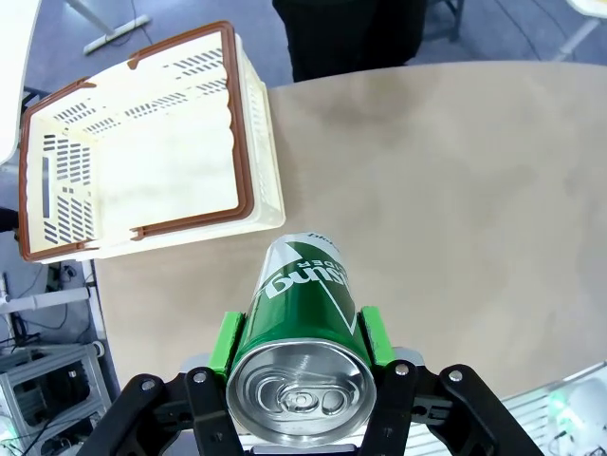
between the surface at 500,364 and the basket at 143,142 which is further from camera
basket at 143,142
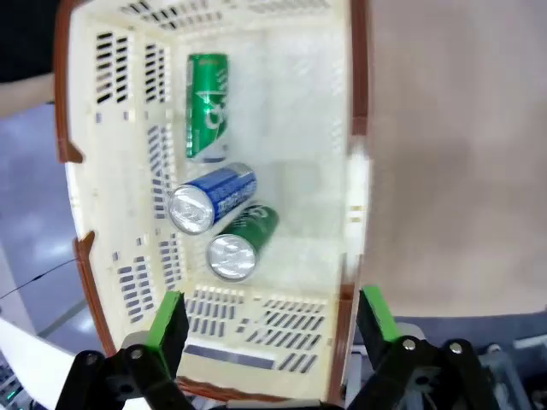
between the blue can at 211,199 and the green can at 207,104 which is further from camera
green can
